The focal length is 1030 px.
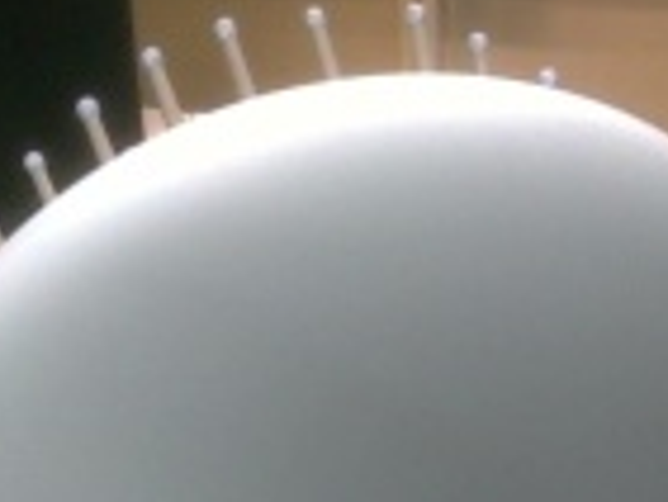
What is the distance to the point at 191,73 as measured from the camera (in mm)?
2001

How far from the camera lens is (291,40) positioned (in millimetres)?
1855

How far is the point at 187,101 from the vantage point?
2.038 meters

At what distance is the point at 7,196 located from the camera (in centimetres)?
144.2

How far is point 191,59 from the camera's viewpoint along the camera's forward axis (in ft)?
6.514
